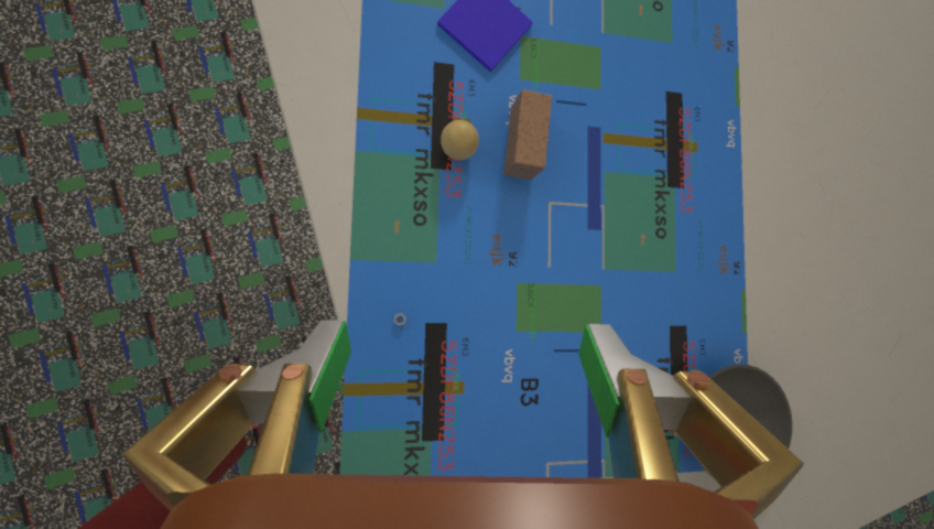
The remaining forward travel before the fingers are even with the box seen at (528,135) is 25.2 cm.
To point right at the tile seen at (485,28), I need to shift 1.5 cm to the right and 8.1 cm up.
In the plane normal to the approach direction, the tool must move to align with the ball by 0.7 cm to the left and 0.0 cm up.
Relative to the end effector, point (628,285) falls on the right.
From the end effector fingertips to point (475,94) it is 30.6 cm.
In the photo, the box seen at (528,135) is found to the right of the gripper.
The lateral offset of point (497,235) from the gripper fingertips is 2.7 cm to the right.
The along-axis distance from the fingertips to the tile seen at (485,28) works out to 33.8 cm.
